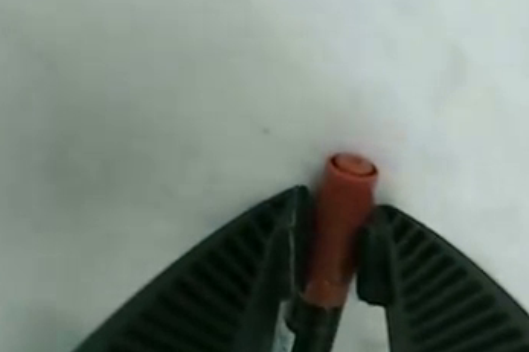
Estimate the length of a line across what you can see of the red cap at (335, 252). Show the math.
Actual size: about 3.1 cm
Edge pixels: (326, 307), (352, 154)
Apparent size = sqrt((352 - 326)^2 + (307 - 154)^2) = 155 px
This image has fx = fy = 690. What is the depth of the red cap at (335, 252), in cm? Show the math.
Depth = focal length * actual size / apparent size = 690 * 3.1 / 155 = 13.8 cm
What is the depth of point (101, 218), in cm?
13.6
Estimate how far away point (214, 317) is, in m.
0.100
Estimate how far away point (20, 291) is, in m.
0.143
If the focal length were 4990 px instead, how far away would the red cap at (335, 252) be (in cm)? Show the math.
Depth = focal length * actual size / apparent size = 4990 * 3.1 / 155 = 99.8 cm
